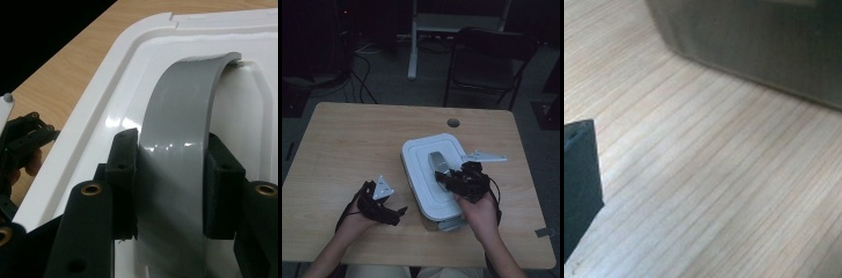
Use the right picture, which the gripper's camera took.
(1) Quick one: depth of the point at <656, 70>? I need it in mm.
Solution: Roughly 179 mm
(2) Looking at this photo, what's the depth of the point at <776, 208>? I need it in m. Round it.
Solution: Roughly 0.14 m
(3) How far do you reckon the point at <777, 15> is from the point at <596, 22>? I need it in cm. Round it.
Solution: Roughly 12 cm
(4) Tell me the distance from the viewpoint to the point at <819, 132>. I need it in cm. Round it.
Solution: Roughly 15 cm
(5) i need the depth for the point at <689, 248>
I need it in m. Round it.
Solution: Roughly 0.13 m
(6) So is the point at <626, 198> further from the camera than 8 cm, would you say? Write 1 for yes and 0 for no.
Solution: 1
